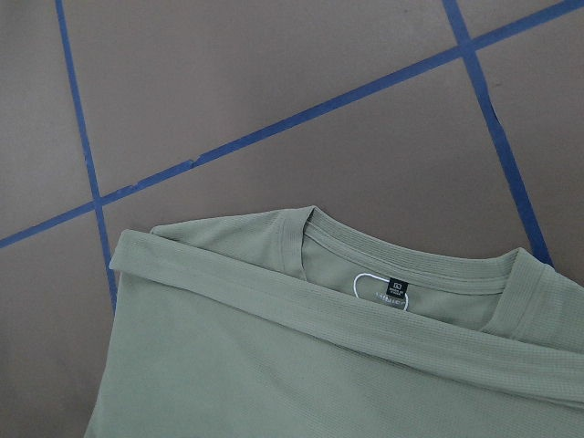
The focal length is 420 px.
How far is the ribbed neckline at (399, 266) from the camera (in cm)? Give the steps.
Real size ≈ 20.3 cm
Opposite edges: (281, 241), (537, 297)
Size in pixels = sqrt((537 - 281)^2 + (297 - 241)^2) = 262 px
Distance from the camera = focal length * real size / size in pixels = 420 * 20.3 / 262 = 32.5 cm
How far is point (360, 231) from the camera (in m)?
0.353
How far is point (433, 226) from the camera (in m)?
0.333
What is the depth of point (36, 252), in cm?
48.2
